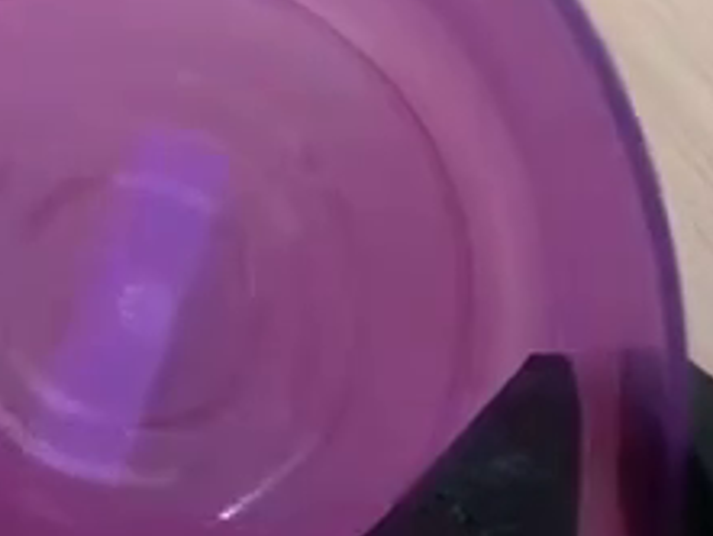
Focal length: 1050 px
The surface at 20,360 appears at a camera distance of 152 mm.
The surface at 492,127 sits 144 mm from the camera.
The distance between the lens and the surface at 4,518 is 152 mm.
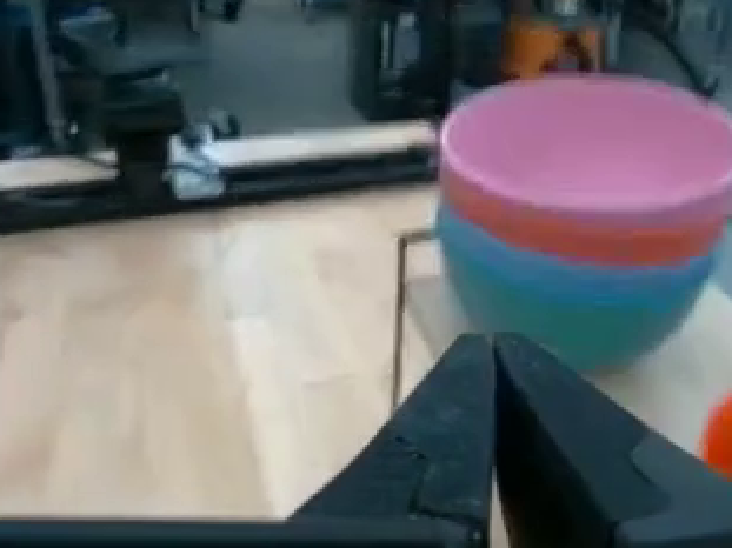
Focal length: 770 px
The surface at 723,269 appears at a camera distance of 2232 mm.
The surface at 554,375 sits 89 mm from the camera.
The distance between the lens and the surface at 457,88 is 3128 mm.
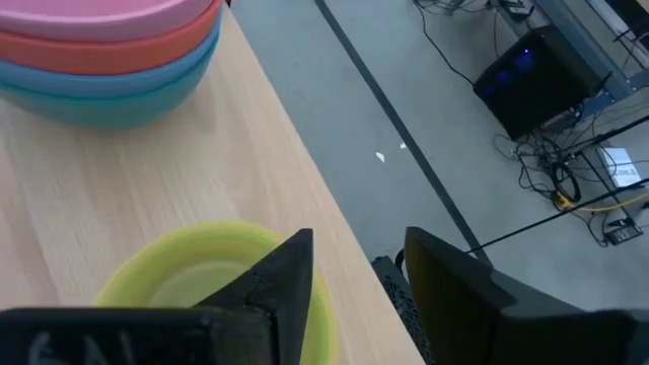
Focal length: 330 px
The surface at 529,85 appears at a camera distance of 1868 mm.
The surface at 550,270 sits 1757 mm from the camera.
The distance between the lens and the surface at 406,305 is 750 mm.
